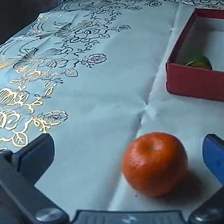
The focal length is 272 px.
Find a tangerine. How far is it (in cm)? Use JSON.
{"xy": [154, 164], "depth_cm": 16.2}
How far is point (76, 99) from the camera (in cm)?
28.1
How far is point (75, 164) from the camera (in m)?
0.203
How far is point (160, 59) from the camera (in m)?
0.342
